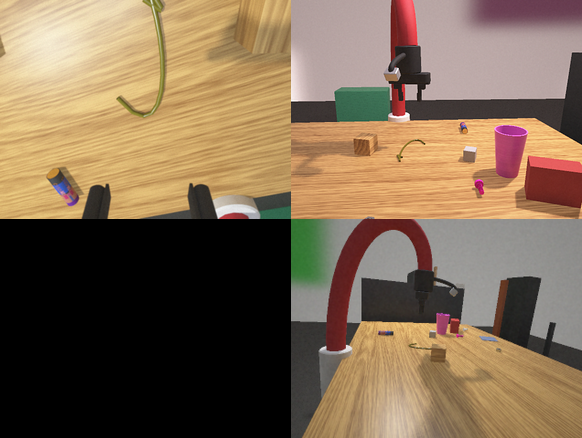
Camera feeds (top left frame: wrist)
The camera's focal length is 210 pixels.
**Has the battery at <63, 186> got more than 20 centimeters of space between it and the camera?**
Yes.

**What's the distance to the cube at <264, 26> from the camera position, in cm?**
~16 centimeters.

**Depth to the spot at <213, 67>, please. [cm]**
~23 centimeters.

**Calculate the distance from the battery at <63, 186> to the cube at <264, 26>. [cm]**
~33 centimeters.

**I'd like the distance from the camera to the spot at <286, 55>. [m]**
~0.22 meters.

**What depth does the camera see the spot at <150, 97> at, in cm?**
~25 centimeters.

